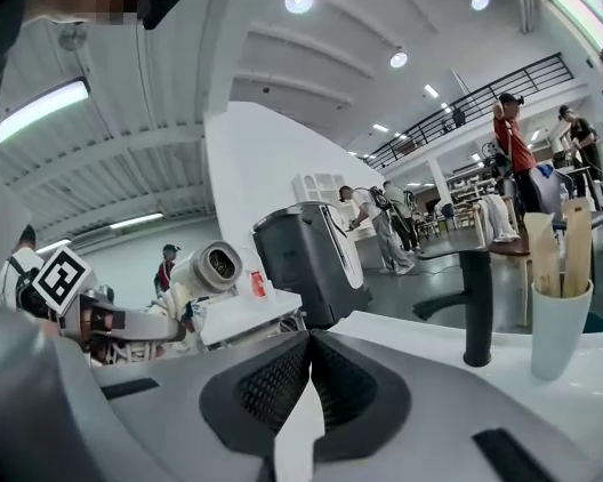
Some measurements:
Q: The point at (368,114) vs the point at (428,143): is the first one farther from the camera? True or false?
A: True
Q: Which object has the greater depth, the point at (208,227) or the point at (281,260)?
A: The point at (208,227).
Q: With the point at (306,281) as zero, what's the depth of the point at (471,184)?
A: The point at (471,184) sits 7.5 feet further back.
